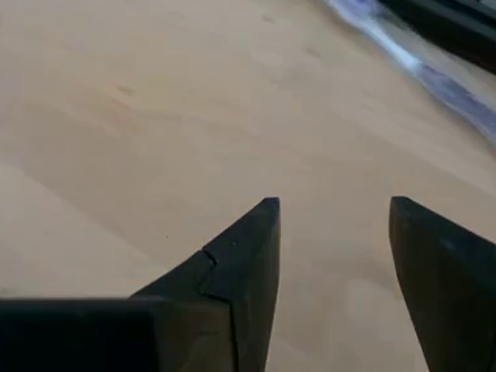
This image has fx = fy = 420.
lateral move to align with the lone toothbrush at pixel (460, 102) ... Right 7.0 cm.
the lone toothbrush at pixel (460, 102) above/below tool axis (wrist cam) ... Up 0.3 cm.
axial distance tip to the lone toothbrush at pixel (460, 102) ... 9.8 cm.
